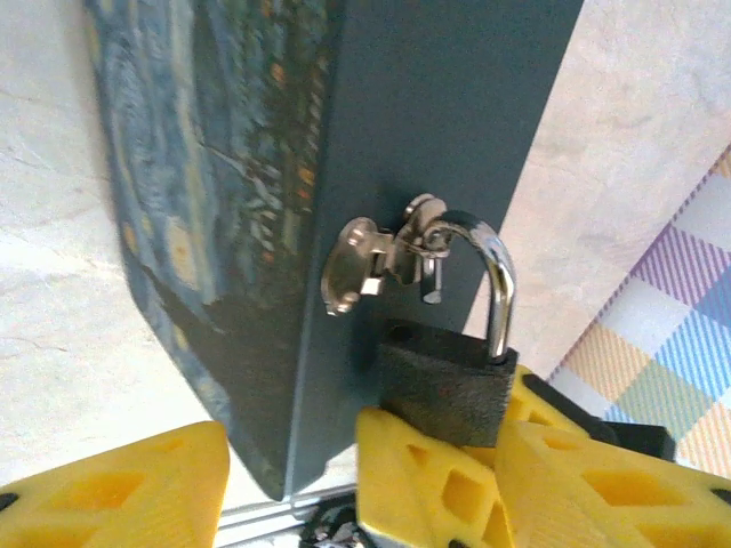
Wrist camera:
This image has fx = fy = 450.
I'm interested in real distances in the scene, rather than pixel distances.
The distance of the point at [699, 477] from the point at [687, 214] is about 73 cm.
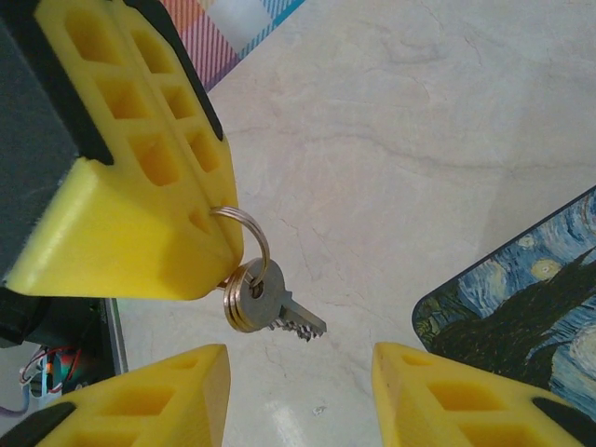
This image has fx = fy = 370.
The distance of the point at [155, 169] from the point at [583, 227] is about 19 cm.
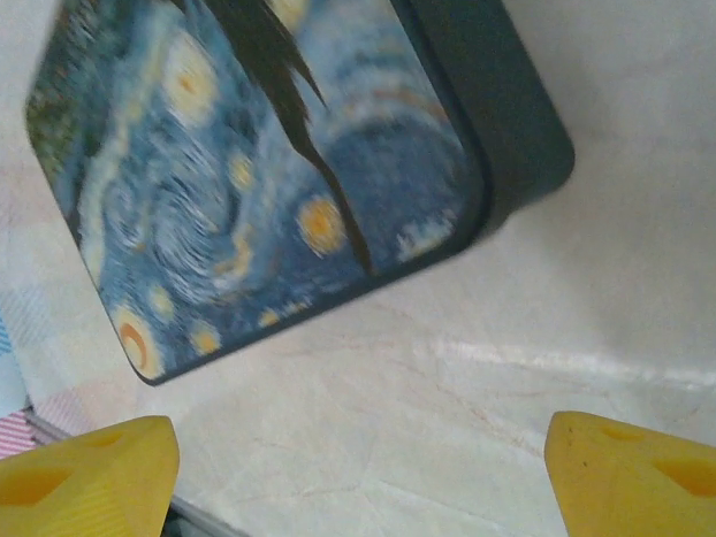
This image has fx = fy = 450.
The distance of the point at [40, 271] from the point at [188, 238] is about 41 cm.
